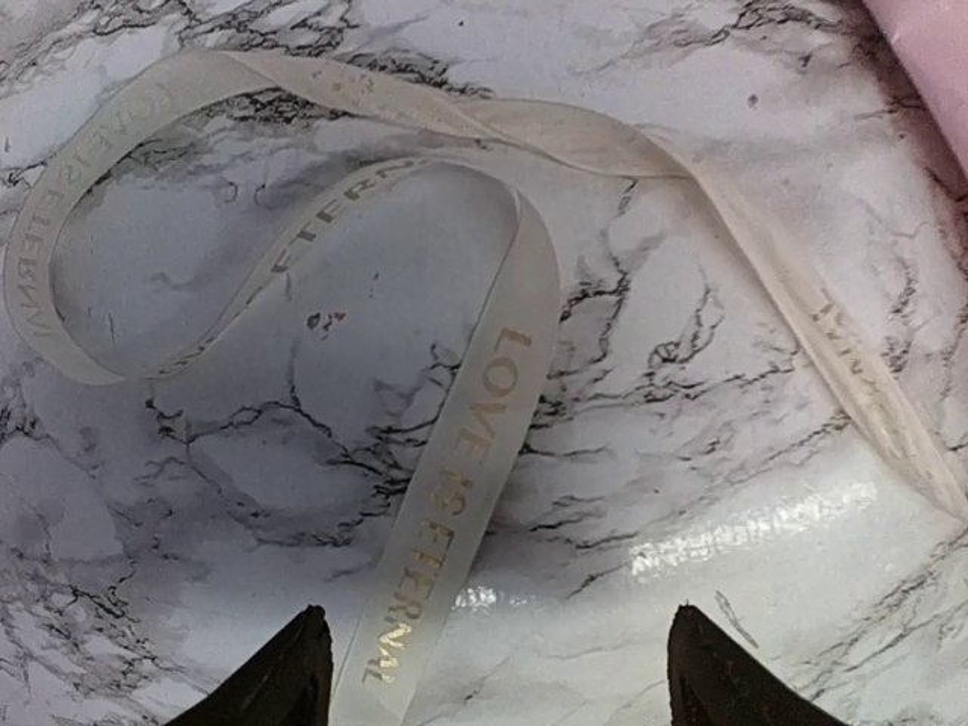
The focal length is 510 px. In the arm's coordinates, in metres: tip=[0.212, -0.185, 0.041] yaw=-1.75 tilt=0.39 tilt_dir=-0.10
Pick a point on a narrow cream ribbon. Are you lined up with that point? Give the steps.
Narrow cream ribbon: at (469, 454)
Going straight down, the gripper lands at: (503, 560)
Gap right in the image ~ -0.008 m
Gap up in the image ~ 0.030 m
Image right, in the arm's axes = (cos(yaw), sin(yaw)) = (cos(-1.75), sin(-1.75)) = (-0.178, -0.984)
Image up, in the arm's axes = (-sin(yaw), cos(yaw)) = (0.984, -0.178)
Move = gap right * image right + gap up * image up = -0.008 * (-0.178, -0.984) + 0.030 * (0.984, -0.178) = (0.031, 0.003) m
New position = tip + move = (0.212, -0.185) + (0.031, 0.003) = (0.243, -0.182) m
Distance to move = sqrt(0.031**2 + 0.003**2) = 0.031 m
Lined up (within 0.02 m)? 0.031 >= 0.02, so no
